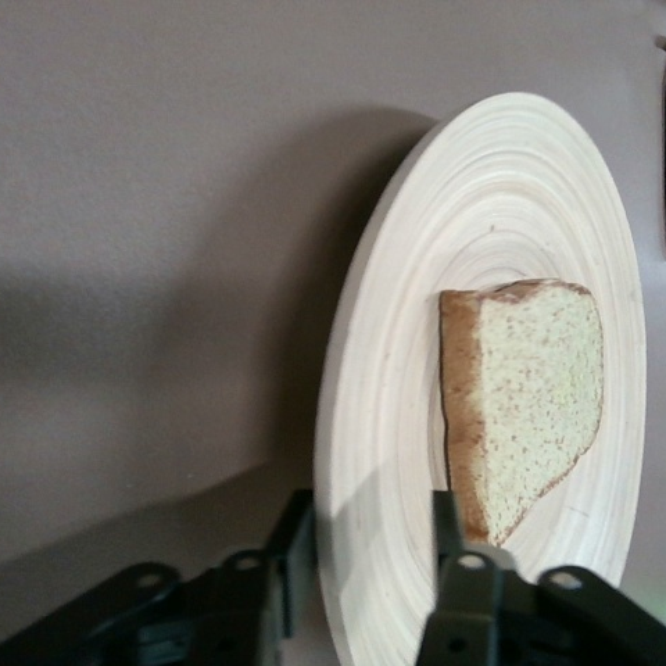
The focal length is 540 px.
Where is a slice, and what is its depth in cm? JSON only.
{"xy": [522, 343], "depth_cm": 25.5}
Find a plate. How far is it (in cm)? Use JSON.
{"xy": [504, 197], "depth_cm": 25.3}
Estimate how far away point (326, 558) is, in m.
0.155
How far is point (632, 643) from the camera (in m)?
0.091
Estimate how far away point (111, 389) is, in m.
0.147
